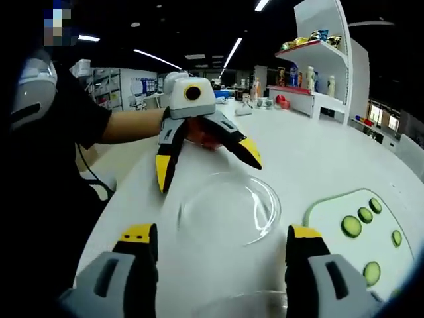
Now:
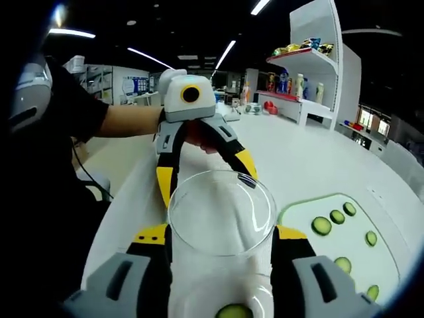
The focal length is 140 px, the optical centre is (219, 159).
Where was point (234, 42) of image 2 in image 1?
[240, 39]
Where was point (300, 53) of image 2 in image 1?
[309, 46]
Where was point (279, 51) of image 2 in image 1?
[287, 45]
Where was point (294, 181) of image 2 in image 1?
[317, 176]
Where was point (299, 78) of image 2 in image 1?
[310, 71]
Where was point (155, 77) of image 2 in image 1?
[163, 77]
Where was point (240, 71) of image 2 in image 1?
[249, 69]
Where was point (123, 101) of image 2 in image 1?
[132, 102]
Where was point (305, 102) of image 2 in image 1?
[318, 95]
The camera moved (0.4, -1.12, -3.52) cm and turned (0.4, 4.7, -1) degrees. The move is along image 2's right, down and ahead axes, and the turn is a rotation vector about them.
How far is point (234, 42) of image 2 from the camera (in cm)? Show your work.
Same point in image 1: (240, 39)
Lens distortion: too large to triangulate
Depth ~ 339.6 cm
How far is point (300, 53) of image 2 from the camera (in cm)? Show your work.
Same point in image 1: (309, 46)
Lens distortion: too large to triangulate
Depth ~ 64.1 cm
